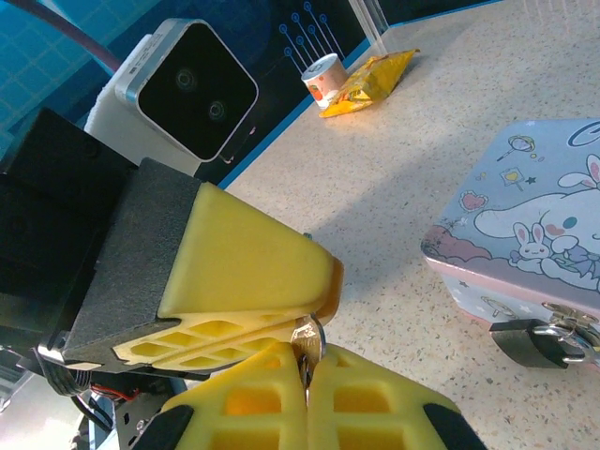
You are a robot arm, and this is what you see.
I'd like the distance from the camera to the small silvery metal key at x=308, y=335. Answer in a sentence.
The small silvery metal key at x=308, y=335 is at a depth of 0.087 metres.
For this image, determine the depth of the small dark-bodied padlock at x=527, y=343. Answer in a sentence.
In this image, the depth of the small dark-bodied padlock at x=527, y=343 is roughly 0.204 metres.
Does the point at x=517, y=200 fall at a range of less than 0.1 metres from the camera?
nope
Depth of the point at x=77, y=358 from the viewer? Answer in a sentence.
The z-distance from the camera to the point at x=77, y=358 is 0.095 metres.
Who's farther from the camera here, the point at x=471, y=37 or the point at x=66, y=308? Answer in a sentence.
Between the point at x=471, y=37 and the point at x=66, y=308, the greater distance from the camera belongs to the point at x=471, y=37.
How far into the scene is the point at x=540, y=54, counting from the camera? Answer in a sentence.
The point at x=540, y=54 is at a depth of 0.423 metres.
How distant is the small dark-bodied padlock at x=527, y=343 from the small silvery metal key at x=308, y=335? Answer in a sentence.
Between the small silvery metal key at x=308, y=335 and the small dark-bodied padlock at x=527, y=343, the distance is 0.175 metres.
